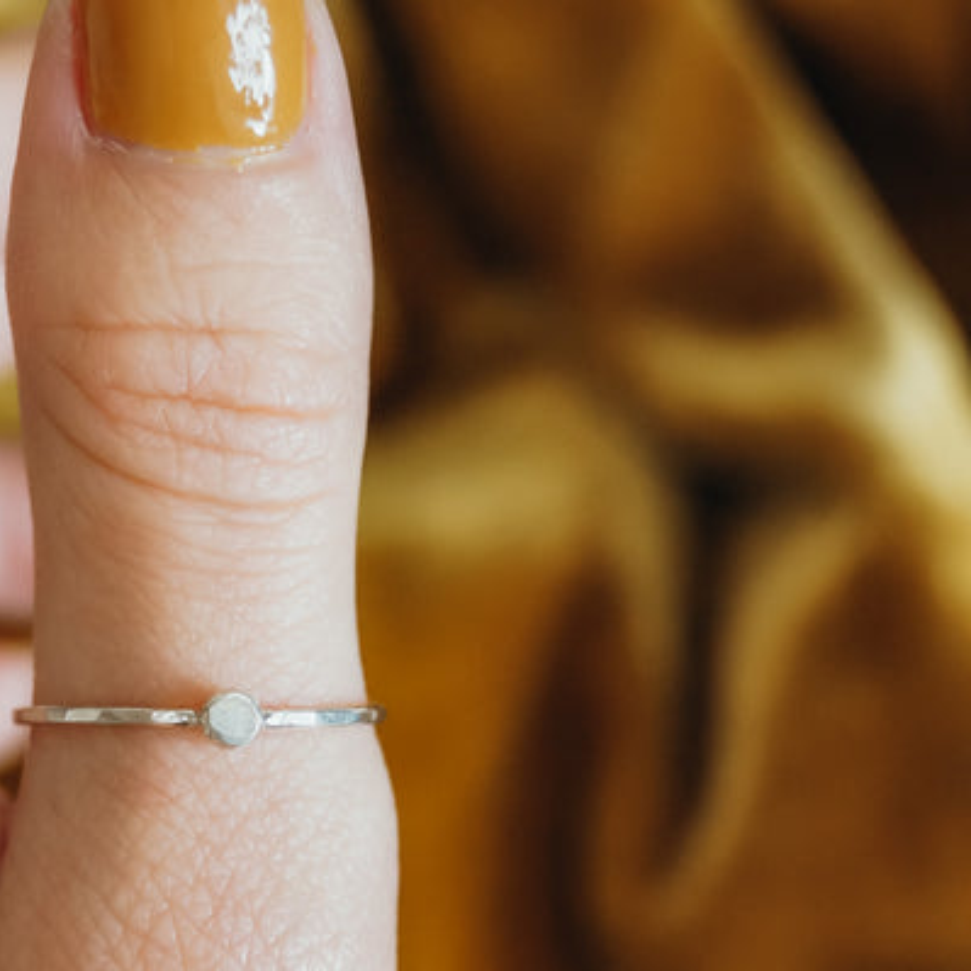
- For this image, determine the depth of the silver ring @ (212, 716). Give it in m.
= 0.117
- Is the surface at (889, 553) nearer to the camera than the surface at (203, 595), or the other way round?
= surface at (203, 595)
- Could you estimate how far the surface at (283, 139) is from the camera (m)?
= 0.114
- Depth reading at the surface at (47, 427) (m)?
= 0.120
- Determine the distance from the silver ring @ (212, 716) to the surface at (889, 553). Give it in m.
= 0.077
- How far does the surface at (47, 427) sit from the surface at (283, 139) (m)?
= 0.021
